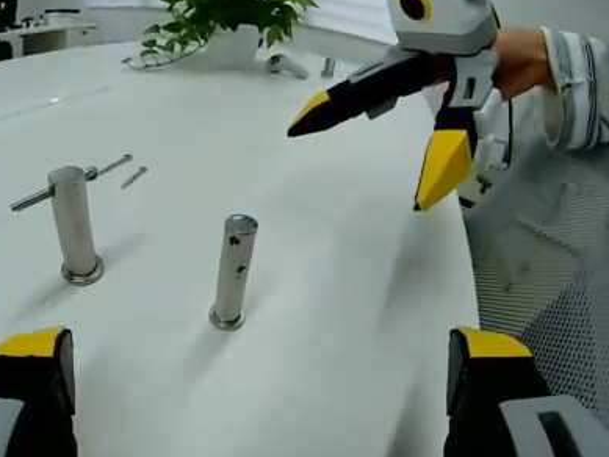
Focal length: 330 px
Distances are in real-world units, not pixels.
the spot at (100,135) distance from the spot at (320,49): 230.8 cm
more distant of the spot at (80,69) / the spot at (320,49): the spot at (320,49)
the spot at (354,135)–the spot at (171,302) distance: 40.9 cm
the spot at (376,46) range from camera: 209.4 cm
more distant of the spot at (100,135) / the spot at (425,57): the spot at (100,135)
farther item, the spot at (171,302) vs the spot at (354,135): the spot at (354,135)
